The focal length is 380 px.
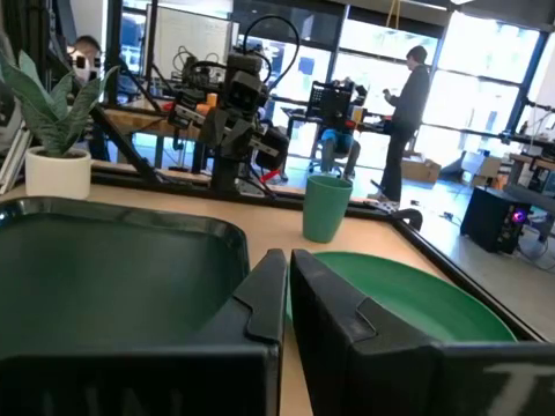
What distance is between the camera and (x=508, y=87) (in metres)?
5.032

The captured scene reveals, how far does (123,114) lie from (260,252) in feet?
4.573

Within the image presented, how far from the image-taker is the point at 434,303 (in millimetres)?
475

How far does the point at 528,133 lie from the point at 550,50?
1.211 m

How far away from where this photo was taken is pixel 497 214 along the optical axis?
3423 mm

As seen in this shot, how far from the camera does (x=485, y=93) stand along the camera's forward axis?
5.096 meters

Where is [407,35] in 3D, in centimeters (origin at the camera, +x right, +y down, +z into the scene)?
(167.7, -223.8, 492.0)

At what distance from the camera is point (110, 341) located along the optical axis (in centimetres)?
33.9

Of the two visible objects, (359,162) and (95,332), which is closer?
(95,332)

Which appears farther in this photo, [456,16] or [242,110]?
[456,16]

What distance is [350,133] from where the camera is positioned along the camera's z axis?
15.419 ft

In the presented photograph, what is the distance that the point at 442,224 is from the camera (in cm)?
394.4

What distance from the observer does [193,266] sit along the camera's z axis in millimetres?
495

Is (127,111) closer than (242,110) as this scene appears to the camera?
No

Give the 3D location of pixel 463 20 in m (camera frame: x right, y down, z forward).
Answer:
(2.379, -2.415, 4.908)

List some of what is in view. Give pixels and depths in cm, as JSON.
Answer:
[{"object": "tray", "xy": [65, 266], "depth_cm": 43.8}]

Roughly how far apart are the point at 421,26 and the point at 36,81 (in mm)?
5376

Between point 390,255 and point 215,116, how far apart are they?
37.0cm
